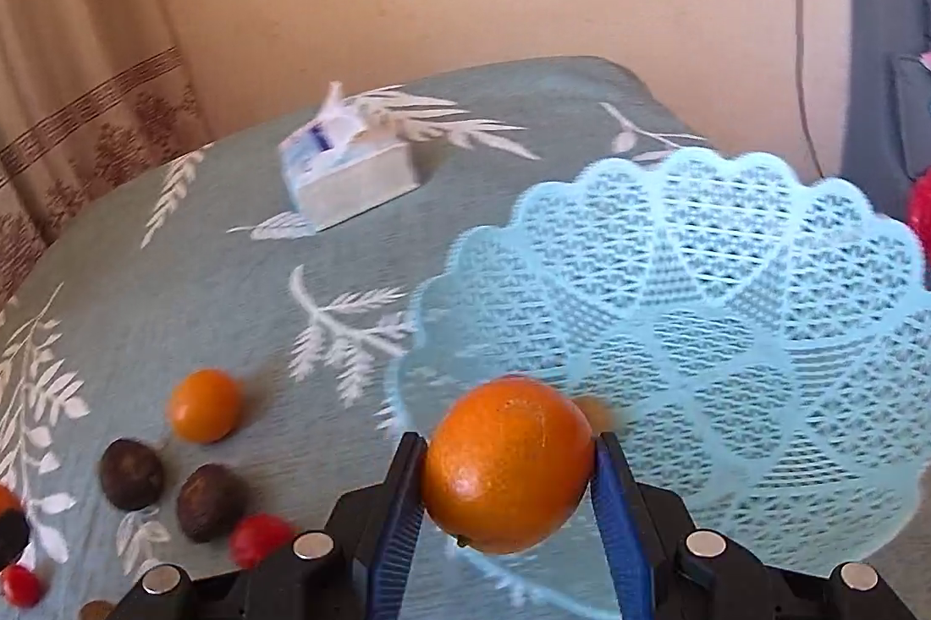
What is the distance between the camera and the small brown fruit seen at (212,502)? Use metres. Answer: 0.195
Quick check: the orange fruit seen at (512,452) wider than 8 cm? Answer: no
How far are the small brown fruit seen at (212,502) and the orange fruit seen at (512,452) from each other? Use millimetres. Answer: 168
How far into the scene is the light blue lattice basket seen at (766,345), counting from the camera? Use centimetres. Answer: 21.6
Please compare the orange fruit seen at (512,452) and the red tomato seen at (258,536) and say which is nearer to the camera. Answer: orange fruit
